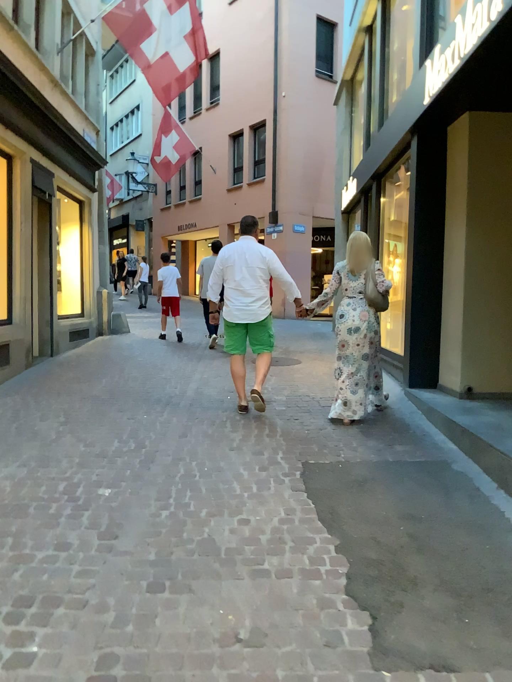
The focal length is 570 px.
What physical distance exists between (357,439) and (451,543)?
167cm

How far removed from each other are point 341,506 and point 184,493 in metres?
0.91

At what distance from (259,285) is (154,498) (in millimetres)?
2305

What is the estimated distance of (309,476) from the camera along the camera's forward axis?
3.59 metres

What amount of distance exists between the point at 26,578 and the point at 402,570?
1.62 meters

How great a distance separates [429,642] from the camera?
6.59 feet

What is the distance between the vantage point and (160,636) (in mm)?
2051

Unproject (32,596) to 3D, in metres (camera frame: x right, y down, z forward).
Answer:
(-0.90, 1.06, 2.28)

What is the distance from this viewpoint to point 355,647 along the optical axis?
1.98 meters

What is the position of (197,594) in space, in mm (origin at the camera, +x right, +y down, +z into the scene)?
(-235, 1062, 2307)

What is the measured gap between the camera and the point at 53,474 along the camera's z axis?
3.56m

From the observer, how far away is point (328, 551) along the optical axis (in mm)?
2645

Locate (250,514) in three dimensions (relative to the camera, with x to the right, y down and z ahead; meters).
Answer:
(-0.02, 0.97, 3.04)

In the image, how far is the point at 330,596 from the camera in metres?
2.29

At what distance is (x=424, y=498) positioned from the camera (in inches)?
128

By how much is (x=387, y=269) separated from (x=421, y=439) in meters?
1.50

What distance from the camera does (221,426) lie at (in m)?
4.70

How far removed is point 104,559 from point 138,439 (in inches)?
69.6
